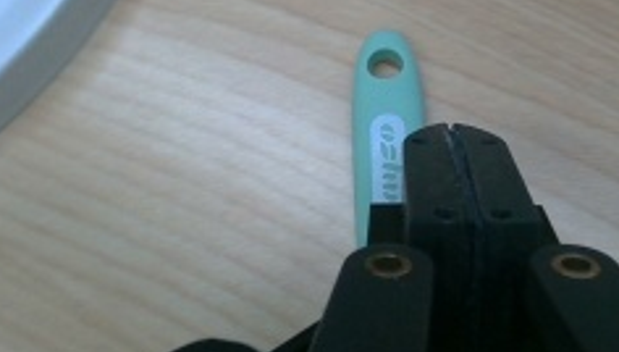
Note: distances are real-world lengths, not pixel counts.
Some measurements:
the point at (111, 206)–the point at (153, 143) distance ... 16 mm
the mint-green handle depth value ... 99 mm
